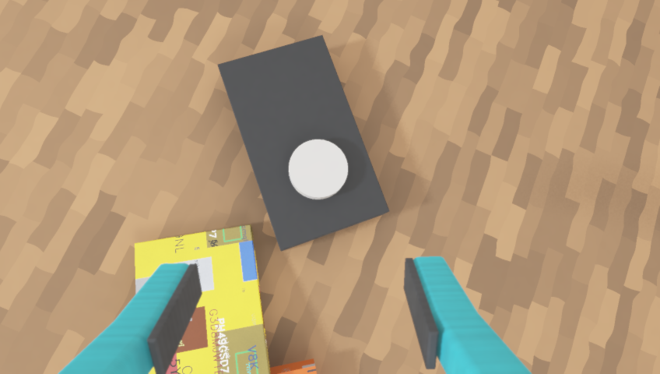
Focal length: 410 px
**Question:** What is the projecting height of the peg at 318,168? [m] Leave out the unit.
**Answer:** 0.008

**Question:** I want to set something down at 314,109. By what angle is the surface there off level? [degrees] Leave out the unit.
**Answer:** 0

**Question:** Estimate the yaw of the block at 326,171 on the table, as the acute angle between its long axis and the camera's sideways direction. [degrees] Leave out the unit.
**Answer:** 70

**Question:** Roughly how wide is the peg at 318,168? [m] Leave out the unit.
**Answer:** 0.034

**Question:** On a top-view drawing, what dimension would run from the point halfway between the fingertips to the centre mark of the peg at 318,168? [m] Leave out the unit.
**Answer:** 0.057

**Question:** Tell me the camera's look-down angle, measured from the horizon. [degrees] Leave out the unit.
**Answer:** 79

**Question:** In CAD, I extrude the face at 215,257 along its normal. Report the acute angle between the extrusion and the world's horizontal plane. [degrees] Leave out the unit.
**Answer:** 79

